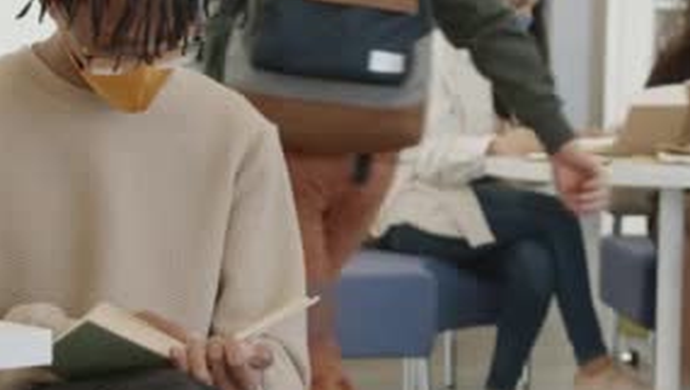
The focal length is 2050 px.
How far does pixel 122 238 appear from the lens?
85.6 inches

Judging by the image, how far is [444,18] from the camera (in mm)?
3379

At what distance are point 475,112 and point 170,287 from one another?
3.34 metres

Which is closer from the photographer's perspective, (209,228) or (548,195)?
(209,228)

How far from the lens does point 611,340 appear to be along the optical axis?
603cm

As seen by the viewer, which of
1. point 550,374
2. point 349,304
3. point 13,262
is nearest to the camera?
point 13,262

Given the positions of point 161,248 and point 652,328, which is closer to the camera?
point 161,248

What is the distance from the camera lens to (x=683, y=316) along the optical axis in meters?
5.36

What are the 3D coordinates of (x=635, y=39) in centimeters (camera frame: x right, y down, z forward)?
(147, -78, 1034)

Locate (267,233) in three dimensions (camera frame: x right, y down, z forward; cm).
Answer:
(-9, 4, 226)

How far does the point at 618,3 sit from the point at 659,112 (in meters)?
5.45

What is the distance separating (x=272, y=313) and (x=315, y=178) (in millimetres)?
1043

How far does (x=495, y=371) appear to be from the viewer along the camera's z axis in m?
5.15

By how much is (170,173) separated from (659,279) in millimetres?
3003

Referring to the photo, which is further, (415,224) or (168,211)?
(415,224)

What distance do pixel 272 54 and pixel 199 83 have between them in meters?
0.85

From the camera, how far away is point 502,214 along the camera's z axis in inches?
208

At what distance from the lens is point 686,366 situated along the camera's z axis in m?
5.24

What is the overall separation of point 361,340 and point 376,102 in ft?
5.05

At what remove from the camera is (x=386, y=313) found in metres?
4.65

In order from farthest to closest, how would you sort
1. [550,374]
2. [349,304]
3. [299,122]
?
[550,374] → [349,304] → [299,122]

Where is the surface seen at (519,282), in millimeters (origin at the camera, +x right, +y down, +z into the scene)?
(439, 219, 5180)

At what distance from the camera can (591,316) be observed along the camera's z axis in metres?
5.36
